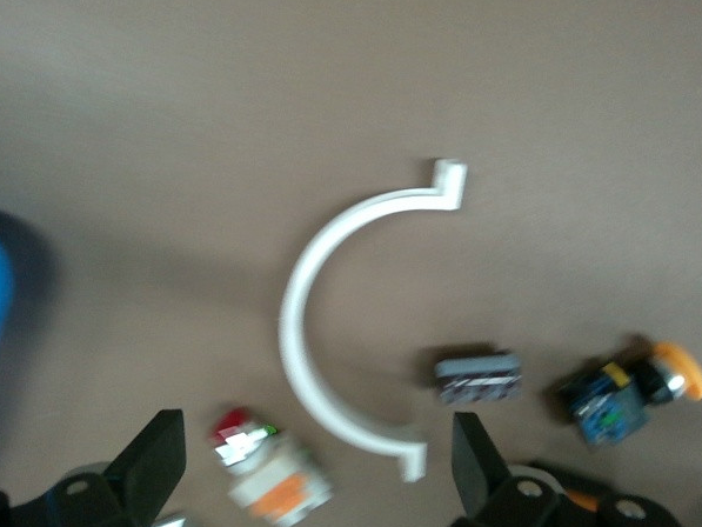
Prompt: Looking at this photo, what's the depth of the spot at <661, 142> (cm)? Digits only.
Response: 27.6

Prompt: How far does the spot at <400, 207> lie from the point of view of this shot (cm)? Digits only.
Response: 25.0

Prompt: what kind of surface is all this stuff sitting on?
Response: It's a plain, smooth greyish-beige surface.

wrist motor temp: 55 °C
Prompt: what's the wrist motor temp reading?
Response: 55 °C

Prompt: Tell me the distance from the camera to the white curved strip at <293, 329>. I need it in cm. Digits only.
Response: 25.7

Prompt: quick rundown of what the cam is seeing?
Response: A slightly blurry view of a white C-shaped strip with several small parts around it, including a grey block and a blue circuit board piece with an orange end, and two black gripper jaws at the bottom edge.

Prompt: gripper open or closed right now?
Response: Open, jaws apart

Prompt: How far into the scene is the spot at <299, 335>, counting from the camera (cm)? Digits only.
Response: 26.0

